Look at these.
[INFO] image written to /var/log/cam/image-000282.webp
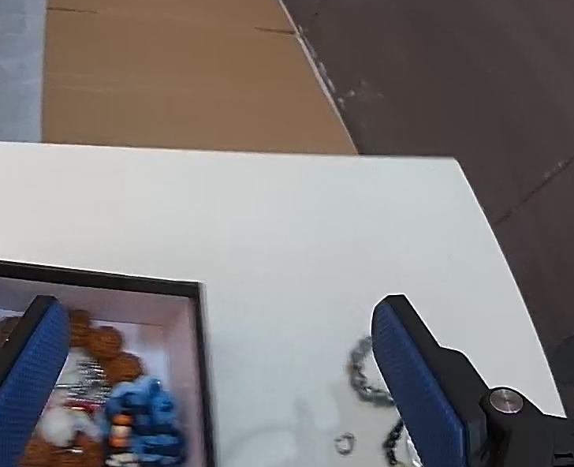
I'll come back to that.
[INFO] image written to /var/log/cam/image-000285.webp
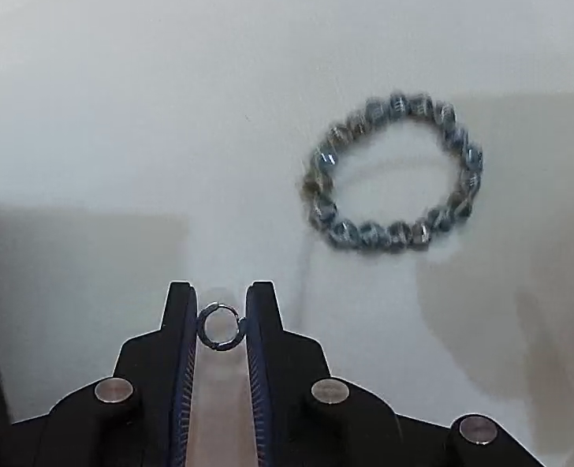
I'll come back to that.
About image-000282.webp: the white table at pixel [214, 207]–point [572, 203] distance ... 62.3cm.
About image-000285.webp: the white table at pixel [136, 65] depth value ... 16.2cm.
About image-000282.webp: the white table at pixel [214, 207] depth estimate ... 32.3cm.
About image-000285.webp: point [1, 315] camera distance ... 13.5cm.
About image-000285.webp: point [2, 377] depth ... 13.0cm.
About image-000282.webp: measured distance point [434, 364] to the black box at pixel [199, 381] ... 13.7cm.
